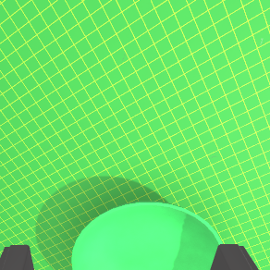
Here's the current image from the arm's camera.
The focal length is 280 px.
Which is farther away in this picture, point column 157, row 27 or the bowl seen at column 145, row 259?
bowl seen at column 145, row 259

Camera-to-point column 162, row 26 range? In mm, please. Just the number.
232

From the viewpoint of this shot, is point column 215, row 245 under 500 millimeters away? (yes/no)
Yes

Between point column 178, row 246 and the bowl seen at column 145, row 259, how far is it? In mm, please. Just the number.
38

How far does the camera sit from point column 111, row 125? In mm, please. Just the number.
253

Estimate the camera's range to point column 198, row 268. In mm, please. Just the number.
289

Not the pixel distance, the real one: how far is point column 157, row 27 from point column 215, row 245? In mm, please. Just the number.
194

